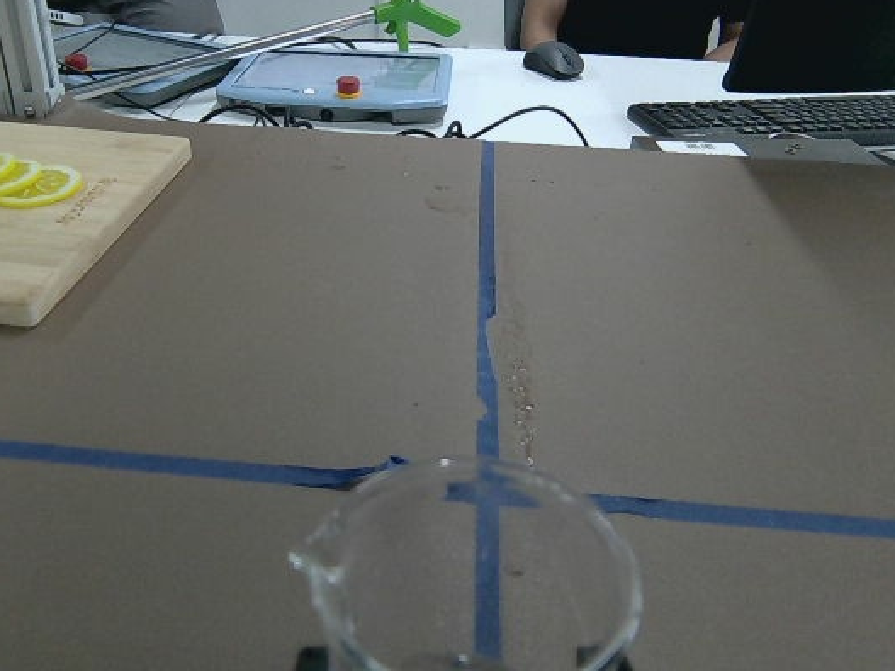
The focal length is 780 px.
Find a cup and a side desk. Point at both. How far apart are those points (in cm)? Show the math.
Cup: at (469, 566), depth ~ 28.6 cm
Side desk: at (620, 80), depth ~ 118.0 cm
Difference across the image ~ 49.5 cm
Depth difference = 118.0 - 28.6 = 89.4 cm
Straight-line distance = sqrt(difference across the image**2 + depth difference**2) = sqrt(49.5**2 + 89.4**2) = 102.2 cm
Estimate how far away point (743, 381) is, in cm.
39.7
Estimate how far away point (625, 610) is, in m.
0.273
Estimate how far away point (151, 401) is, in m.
0.369
